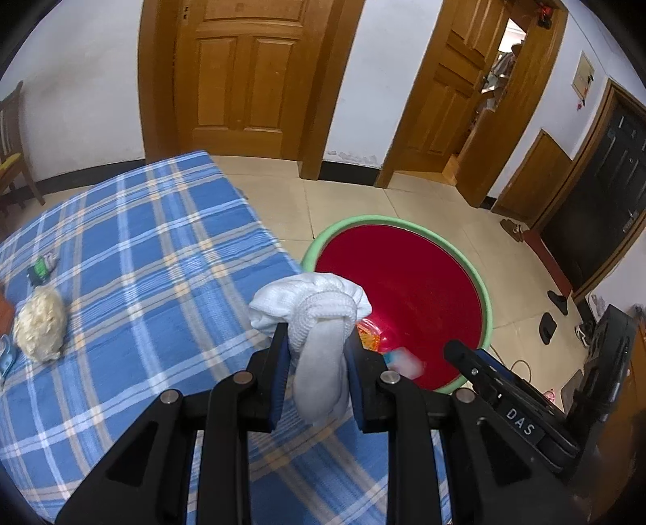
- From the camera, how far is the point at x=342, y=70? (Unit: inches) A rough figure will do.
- about 33 inches
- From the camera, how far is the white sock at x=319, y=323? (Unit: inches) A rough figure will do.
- about 4 inches
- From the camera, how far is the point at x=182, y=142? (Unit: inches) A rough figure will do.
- about 47 inches
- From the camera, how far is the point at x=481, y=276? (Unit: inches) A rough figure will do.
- about 45 inches
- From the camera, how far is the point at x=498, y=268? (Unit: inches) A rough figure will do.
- about 49 inches
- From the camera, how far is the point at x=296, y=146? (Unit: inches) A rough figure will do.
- about 53 inches
